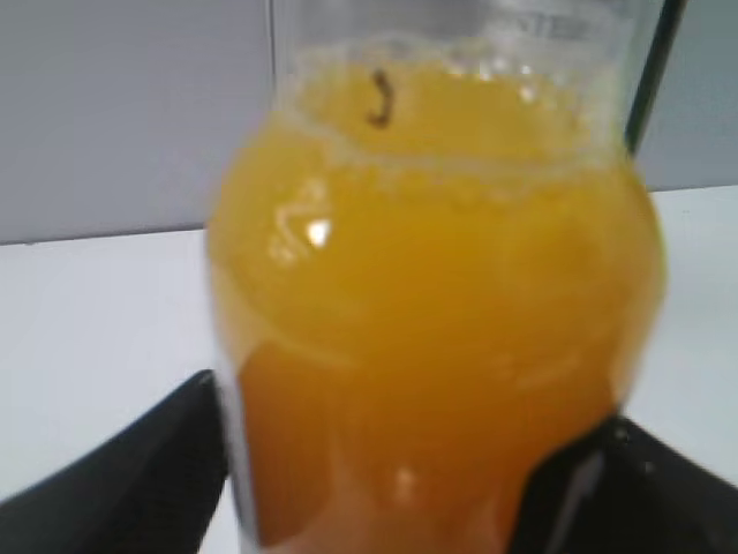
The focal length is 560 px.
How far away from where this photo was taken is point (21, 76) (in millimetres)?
240

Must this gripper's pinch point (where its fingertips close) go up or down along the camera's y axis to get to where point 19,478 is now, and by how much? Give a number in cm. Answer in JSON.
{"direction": "down", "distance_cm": 3.5}

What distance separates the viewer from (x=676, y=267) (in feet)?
0.903

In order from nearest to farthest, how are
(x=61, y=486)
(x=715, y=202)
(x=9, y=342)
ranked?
1. (x=61, y=486)
2. (x=9, y=342)
3. (x=715, y=202)

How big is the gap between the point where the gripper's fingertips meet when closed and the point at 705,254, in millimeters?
233

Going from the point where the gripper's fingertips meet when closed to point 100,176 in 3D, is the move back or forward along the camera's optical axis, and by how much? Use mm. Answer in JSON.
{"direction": "forward", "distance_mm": 150}

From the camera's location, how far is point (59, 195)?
0.891 ft

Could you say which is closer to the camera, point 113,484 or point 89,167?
point 113,484

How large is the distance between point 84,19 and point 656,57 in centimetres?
21.5

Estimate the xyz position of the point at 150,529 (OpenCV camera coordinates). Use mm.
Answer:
(-32, 39, 83)

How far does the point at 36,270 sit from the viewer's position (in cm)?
26.4

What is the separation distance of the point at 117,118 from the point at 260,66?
0.068 meters

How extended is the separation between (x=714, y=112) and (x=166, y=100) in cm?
29.6

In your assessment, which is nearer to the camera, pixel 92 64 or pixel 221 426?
pixel 221 426

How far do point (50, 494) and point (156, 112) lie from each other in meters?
0.218

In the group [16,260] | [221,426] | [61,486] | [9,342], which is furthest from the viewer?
[16,260]

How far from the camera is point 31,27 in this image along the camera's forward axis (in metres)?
0.228

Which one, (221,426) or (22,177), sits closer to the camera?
(221,426)

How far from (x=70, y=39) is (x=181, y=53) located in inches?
1.70

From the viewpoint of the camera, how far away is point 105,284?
0.258 meters

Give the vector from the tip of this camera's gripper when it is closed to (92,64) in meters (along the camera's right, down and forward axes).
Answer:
(-0.121, -0.116, 0.123)

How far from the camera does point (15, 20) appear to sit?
225mm

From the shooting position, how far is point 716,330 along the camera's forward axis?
23.5 centimetres

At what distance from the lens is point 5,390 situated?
204mm

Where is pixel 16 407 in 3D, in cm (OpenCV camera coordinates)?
(-12.4, 5.1, 19.8)

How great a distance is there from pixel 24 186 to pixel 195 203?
0.076 metres

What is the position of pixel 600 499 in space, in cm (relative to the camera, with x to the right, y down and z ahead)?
(3.6, 3.8, 9.0)
